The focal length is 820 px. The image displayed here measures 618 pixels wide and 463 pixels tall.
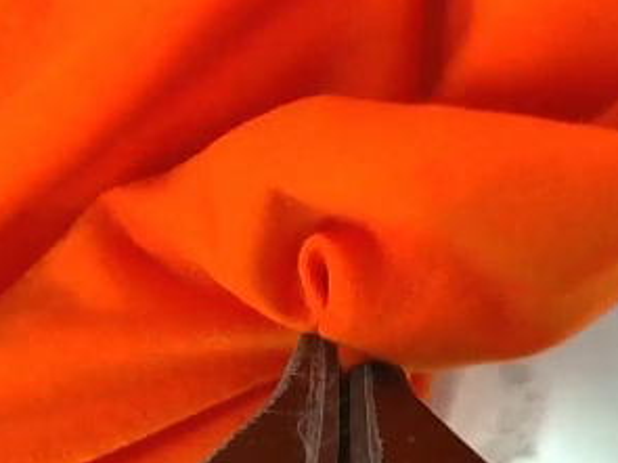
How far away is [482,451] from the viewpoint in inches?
6.64

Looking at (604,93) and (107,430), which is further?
(107,430)

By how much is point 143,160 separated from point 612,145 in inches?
3.71

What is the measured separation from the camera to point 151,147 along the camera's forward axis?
16.6cm

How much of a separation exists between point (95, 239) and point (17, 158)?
23mm

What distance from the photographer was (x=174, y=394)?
0.154 meters

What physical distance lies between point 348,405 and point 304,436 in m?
0.017

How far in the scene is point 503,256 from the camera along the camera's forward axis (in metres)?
0.116

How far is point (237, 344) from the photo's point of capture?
0.148 metres

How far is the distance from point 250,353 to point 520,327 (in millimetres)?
49

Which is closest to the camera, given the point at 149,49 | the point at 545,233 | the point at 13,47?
the point at 545,233

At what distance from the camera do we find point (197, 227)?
0.147 metres

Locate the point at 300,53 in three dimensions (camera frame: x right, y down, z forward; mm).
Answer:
(-1, -33, 153)

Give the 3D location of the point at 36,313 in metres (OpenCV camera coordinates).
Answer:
(-0.056, 0.017, 0.173)

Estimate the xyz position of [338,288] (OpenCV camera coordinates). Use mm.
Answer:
(5, 8, 123)

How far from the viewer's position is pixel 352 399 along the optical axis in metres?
0.109

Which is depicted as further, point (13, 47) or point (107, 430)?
point (13, 47)

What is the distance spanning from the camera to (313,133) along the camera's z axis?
13.1 centimetres

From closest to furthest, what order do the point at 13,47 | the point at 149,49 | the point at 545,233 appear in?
the point at 545,233 < the point at 149,49 < the point at 13,47

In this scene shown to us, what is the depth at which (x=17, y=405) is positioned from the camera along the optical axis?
16.4 cm

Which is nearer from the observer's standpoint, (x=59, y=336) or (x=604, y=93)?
(x=604, y=93)

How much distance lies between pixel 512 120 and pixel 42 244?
106 mm
